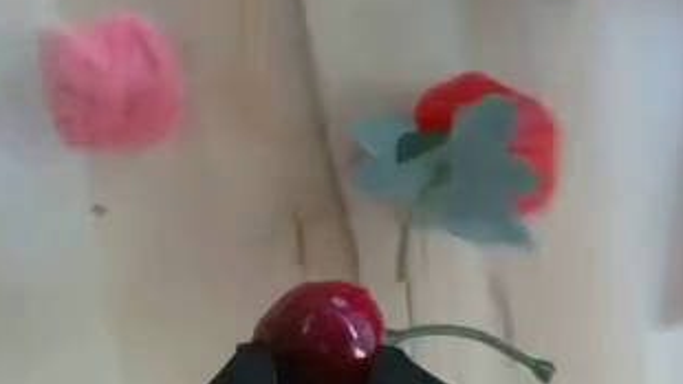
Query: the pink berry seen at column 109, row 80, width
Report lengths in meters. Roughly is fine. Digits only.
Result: 0.03
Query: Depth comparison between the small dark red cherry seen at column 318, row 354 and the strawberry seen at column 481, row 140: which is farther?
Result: strawberry
